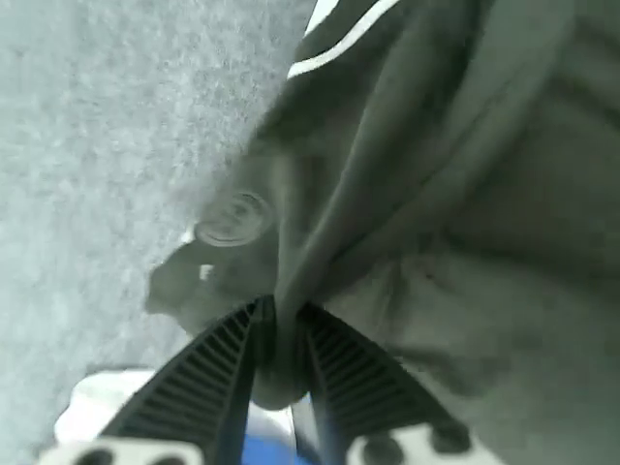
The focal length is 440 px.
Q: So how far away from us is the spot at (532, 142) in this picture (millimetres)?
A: I'd estimate 154 millimetres.
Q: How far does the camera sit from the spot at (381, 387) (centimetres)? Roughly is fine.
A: 9 centimetres, roughly.
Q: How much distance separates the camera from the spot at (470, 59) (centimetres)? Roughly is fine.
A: It's roughly 15 centimetres from the lens.
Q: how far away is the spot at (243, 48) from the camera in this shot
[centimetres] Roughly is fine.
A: I'd estimate 20 centimetres.
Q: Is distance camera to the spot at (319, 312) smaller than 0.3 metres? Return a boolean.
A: True
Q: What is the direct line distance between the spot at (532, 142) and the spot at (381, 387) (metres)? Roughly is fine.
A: Around 0.11 metres, point to point.
